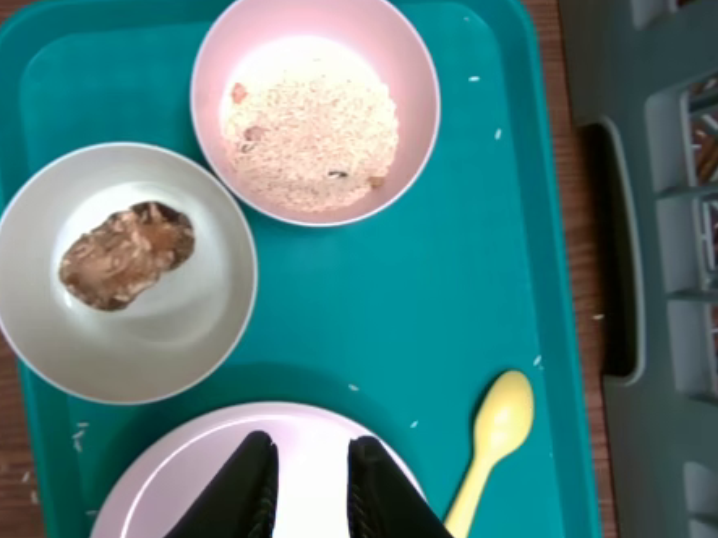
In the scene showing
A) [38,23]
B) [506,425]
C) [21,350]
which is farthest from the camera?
[506,425]

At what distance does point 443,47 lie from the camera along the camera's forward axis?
0.32 meters

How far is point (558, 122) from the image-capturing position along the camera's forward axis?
33.4 cm

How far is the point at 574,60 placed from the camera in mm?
328

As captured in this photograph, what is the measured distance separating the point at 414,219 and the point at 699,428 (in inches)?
7.11

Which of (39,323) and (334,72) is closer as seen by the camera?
(39,323)

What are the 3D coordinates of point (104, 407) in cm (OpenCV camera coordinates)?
(-13.9, 7.6, 27.5)

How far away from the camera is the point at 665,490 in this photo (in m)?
0.30

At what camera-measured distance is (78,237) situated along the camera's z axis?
24.8 centimetres

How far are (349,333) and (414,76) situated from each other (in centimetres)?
14.2

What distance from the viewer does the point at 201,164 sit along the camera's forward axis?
0.935 ft

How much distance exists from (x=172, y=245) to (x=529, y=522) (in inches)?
10.53

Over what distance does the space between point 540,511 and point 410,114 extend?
0.817ft

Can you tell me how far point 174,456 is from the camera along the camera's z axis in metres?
0.27

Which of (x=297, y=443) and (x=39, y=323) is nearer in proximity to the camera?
(x=39, y=323)

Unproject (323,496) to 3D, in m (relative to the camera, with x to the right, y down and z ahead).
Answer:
(-0.021, 0.129, 0.297)

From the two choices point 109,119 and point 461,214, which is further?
point 461,214

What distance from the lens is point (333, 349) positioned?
302 mm

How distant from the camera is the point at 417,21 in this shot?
31.2 cm

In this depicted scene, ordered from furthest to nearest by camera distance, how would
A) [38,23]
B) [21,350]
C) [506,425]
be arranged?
[506,425], [38,23], [21,350]

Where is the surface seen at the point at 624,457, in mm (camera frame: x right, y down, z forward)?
(160, 115, 331)

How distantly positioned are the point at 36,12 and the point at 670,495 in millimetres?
425

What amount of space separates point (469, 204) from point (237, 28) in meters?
0.16
